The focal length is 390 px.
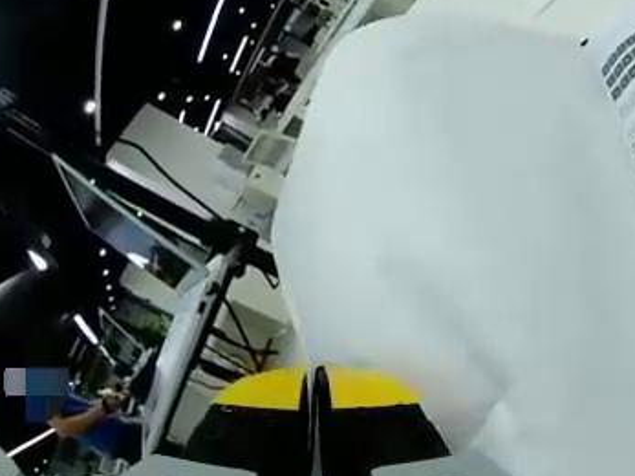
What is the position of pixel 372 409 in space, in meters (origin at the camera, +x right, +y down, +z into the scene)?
(0.014, 0.044, 0.091)

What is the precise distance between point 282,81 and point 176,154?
1.662 meters

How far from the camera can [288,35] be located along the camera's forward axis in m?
4.802

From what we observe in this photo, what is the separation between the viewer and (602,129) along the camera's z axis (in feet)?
0.543

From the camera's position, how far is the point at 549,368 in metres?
0.142

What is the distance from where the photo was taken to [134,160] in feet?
13.843

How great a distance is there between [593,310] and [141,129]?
5073 millimetres

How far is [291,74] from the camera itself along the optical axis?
4.650 m

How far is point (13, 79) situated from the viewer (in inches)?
87.21

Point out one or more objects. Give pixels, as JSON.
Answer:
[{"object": "lifted page", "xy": [458, 229]}]

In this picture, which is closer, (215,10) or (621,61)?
(621,61)

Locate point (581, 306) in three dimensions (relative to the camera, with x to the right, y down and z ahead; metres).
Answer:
(0.117, 0.033, 0.142)

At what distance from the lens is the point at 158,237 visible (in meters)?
0.421

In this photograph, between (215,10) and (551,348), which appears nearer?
(551,348)

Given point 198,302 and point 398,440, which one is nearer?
point 398,440

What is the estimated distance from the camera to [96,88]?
10.920 feet

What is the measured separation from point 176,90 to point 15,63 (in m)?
2.887

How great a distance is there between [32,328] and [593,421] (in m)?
1.714
